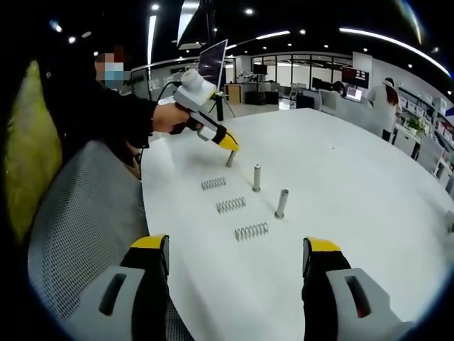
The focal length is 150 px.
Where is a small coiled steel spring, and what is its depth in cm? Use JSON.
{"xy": [213, 184], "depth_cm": 32.6}
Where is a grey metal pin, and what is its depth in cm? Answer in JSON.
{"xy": [284, 193], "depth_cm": 21.3}
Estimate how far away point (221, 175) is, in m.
0.351
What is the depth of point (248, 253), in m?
0.195
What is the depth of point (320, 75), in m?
4.125
